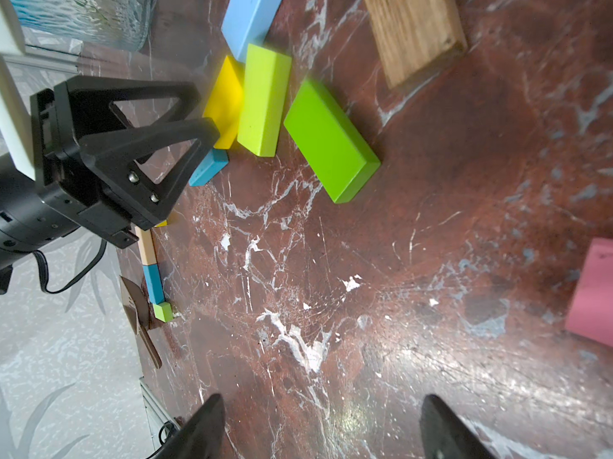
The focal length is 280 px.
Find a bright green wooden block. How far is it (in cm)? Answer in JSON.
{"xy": [337, 152], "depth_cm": 15.0}
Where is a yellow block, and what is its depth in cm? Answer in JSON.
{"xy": [225, 101], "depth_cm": 21.5}
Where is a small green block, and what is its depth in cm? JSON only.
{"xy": [163, 315], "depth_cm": 44.1}
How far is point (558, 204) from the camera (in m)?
0.104
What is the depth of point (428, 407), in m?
0.088
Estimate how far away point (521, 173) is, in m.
0.109
